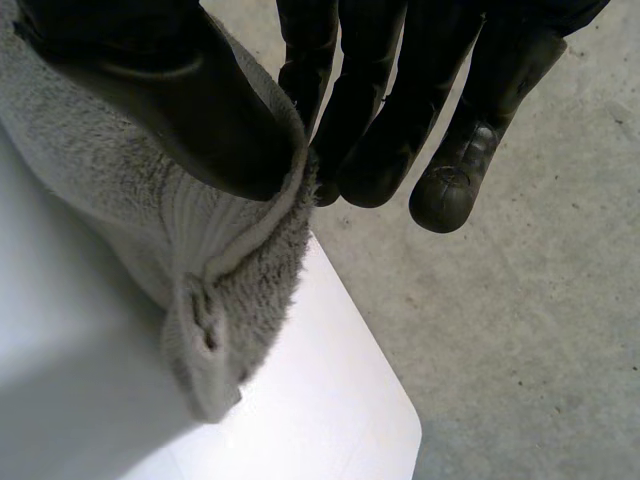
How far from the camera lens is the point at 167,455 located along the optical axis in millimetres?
328

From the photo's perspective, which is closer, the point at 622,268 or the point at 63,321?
the point at 63,321

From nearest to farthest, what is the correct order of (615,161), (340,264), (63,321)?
(63,321), (615,161), (340,264)

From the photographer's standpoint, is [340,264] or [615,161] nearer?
[615,161]

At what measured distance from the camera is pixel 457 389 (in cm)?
77.8

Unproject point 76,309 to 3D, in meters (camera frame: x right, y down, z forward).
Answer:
(-0.201, 0.061, 0.327)

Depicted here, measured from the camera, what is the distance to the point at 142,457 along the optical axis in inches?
12.25

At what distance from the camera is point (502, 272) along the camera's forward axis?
72.4cm

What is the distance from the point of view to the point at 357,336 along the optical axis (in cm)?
76.5

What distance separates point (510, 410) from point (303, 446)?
0.48 metres

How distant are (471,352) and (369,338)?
0.20 m

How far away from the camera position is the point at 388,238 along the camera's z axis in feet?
2.62

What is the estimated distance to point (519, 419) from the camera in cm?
73.9

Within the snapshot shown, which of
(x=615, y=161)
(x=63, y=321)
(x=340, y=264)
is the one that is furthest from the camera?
(x=340, y=264)

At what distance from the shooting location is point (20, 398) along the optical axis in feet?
0.87

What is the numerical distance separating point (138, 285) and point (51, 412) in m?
0.13

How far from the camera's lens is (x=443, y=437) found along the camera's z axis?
799mm

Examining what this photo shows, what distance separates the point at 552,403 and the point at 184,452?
672 mm

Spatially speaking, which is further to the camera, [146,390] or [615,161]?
[615,161]

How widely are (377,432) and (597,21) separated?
0.75 metres

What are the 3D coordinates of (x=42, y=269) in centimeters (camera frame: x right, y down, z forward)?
(-22.3, 2.7, 31.8)

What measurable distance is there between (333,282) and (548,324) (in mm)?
401

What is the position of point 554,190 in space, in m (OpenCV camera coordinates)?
(0.413, -0.080, 0.678)
